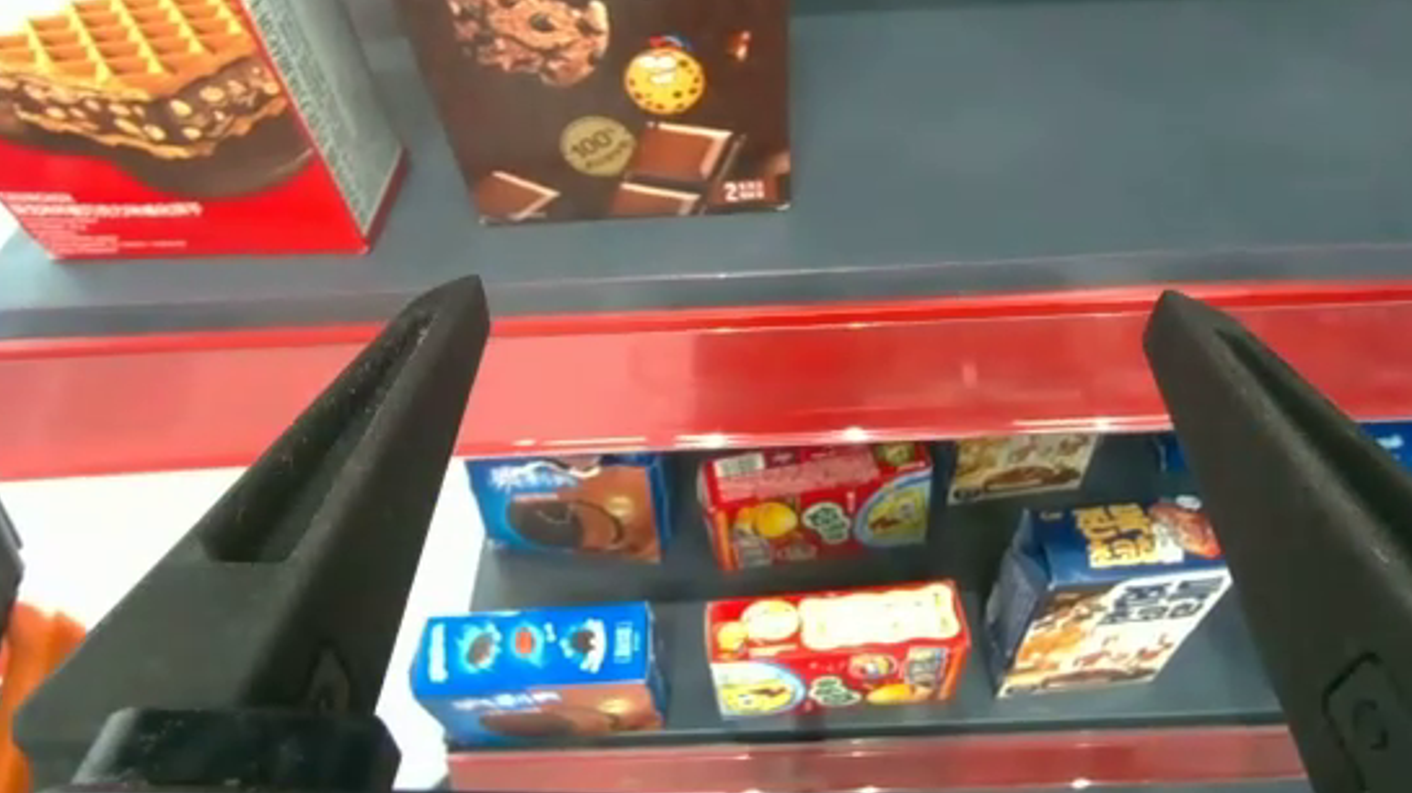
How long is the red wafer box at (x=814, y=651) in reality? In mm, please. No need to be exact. 137 mm or so.
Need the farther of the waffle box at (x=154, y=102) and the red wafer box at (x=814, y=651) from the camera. The red wafer box is further.
